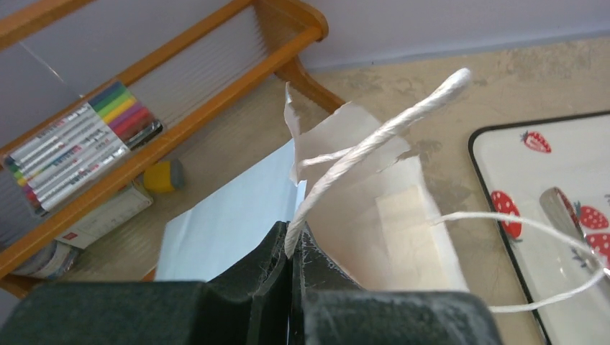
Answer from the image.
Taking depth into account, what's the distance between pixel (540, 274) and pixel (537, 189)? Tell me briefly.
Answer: Just about 11.8 centimetres.
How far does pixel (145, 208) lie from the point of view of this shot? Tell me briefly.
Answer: The depth is 46.5 centimetres.
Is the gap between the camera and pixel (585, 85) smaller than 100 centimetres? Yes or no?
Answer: Yes
